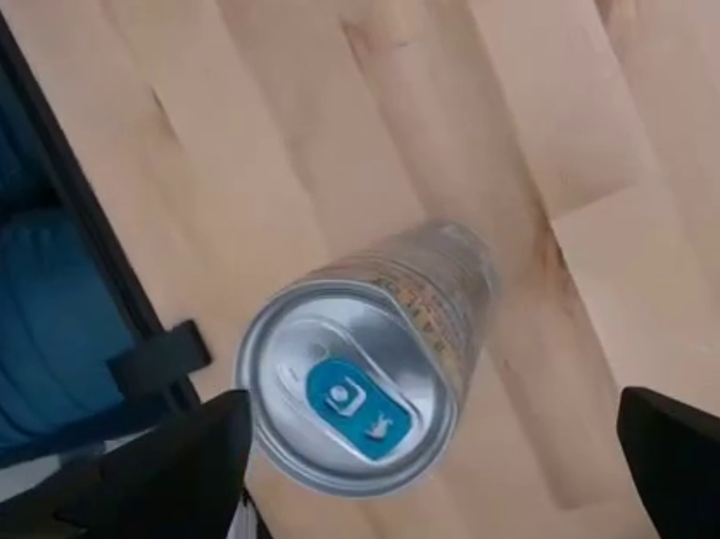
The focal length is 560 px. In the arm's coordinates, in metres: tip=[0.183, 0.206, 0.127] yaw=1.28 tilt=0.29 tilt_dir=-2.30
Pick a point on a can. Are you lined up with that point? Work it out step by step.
Can: at (361, 344)
Spot straight below the gripper: (452, 390)
Error right in the image ≈ -0.019 m
Error up in the image ≈ 0.010 m
Image right, in the arm's axes = (cos(yaw), sin(yaw)) = (cos(1.28), sin(1.28)) = (0.287, 0.958)
Image up, in the arm's axes = (-sin(yaw), cos(yaw)) = (-0.958, 0.287)
Move = error right · image right + error up · image up = -0.019 · (0.287, 0.958) + 0.010 · (-0.958, 0.287) = (-0.015, -0.015) m
New position = tip + move = (0.183, 0.206) + (-0.015, -0.015) = (0.168, 0.191) m
Distance to move = √((-0.015)² + (-0.015)²) = 0.021 m
Lined up (within 0.02 m)? 0.021 ≥ 0.02, so no
